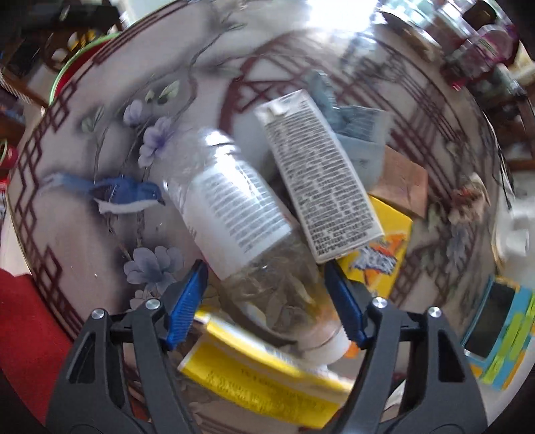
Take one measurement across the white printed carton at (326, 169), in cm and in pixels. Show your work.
True size ≈ 3.8 cm
Endpoints: (285, 187), (350, 160)
Size in pixels = √((350 - 285)² + (187 - 160)²) = 70 px
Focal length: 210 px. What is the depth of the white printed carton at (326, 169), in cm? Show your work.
Distance = focal length × true size / size in pixels = 210 × 3.8 / 70 = 11.4 cm
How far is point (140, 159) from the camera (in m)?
0.158
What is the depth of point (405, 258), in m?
0.175
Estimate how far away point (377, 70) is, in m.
0.198
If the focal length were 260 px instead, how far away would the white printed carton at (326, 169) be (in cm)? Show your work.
Distance = focal length × true size / size in pixels = 260 × 3.8 / 70 = 14.1 cm
